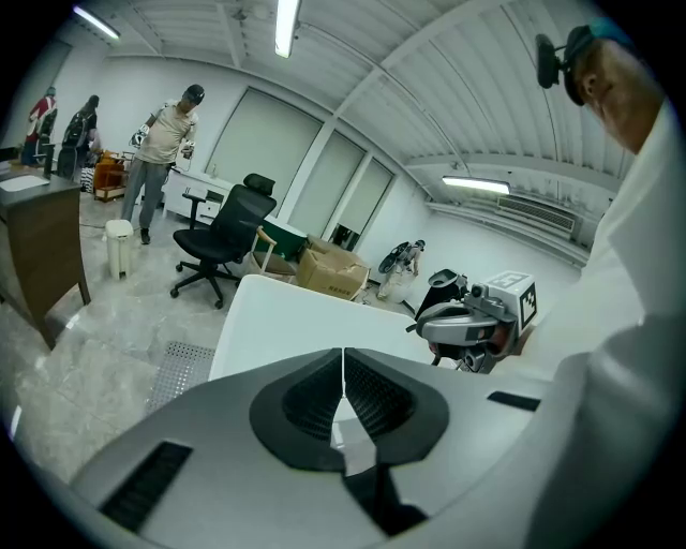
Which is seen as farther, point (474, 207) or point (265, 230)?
point (474, 207)

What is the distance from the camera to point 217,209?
6.398 ft

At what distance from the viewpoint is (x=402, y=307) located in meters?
3.593

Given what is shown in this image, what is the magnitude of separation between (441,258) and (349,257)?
2.376m

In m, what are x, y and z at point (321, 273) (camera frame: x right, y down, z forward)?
(-0.251, 0.009, 2.007)

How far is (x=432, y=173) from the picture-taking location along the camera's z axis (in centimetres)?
271.6

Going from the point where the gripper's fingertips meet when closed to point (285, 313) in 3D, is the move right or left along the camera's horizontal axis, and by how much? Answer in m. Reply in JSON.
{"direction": "left", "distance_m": 0.283}

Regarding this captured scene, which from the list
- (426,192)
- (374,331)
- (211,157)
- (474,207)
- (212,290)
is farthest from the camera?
(426,192)

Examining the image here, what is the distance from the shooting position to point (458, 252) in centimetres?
303.9

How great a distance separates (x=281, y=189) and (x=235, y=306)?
2.699 m

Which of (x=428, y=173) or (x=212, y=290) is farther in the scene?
(x=428, y=173)

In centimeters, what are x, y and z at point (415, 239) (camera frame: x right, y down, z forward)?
(193.7, -88.0, 397.2)

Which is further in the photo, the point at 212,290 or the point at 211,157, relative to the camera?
the point at 211,157

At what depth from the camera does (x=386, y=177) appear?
317.0cm

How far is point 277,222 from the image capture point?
2.489 m

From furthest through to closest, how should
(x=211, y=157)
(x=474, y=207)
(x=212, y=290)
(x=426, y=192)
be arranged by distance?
(x=426, y=192) > (x=474, y=207) > (x=211, y=157) > (x=212, y=290)

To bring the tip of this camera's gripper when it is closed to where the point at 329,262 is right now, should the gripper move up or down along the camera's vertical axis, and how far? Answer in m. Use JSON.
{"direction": "up", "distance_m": 0.209}

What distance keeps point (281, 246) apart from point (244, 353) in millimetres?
2182

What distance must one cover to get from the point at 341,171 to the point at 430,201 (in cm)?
235.4

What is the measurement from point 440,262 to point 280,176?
371.2 cm

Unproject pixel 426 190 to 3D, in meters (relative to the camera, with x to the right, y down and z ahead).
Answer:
(1.960, -1.919, 3.259)

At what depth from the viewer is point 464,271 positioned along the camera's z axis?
2.841 metres

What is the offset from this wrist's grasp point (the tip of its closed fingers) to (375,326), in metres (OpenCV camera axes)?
(0.234, 0.320, 0.982)

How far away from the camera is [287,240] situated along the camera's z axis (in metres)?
2.460

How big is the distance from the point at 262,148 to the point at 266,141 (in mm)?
149

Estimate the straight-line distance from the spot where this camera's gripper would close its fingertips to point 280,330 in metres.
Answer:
0.677

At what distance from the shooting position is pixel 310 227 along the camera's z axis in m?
3.159
